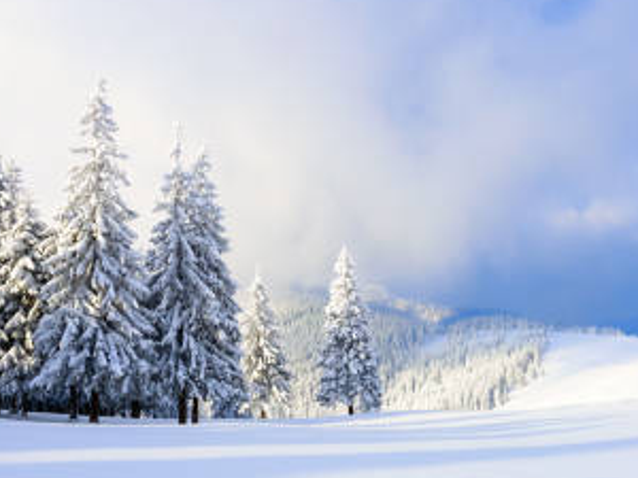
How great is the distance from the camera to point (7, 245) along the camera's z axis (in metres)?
33.3

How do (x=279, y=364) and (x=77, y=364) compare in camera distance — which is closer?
(x=77, y=364)

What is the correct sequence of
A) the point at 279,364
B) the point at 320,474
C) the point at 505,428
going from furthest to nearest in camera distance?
the point at 279,364 > the point at 505,428 > the point at 320,474

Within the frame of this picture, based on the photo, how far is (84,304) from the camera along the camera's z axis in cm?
2905

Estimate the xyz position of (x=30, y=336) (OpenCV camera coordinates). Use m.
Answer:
(-15.24, 5.34, 32.12)

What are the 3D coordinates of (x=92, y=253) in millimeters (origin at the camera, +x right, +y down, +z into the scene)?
(-11099, 815, 29632)

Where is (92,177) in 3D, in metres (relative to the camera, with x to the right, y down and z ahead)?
(-11.18, -3.04, 30.07)

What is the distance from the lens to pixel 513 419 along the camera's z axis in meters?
24.1

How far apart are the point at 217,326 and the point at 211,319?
833 mm

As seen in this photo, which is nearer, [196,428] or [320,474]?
[320,474]

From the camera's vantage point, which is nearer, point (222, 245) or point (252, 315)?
point (222, 245)

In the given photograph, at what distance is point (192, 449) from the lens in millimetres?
14459

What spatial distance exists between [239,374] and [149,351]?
5233mm

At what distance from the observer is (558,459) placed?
1118 centimetres

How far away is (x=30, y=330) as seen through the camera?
3328 centimetres

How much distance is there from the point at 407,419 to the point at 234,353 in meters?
10.9

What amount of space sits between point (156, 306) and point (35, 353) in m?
6.38

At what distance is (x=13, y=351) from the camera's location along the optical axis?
1287 inches

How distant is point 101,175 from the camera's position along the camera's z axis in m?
30.1

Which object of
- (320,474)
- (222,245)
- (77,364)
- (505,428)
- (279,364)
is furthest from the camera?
(279,364)

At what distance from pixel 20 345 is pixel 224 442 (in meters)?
21.7

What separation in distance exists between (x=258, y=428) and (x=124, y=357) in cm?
917

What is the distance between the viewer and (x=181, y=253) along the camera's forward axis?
105 feet
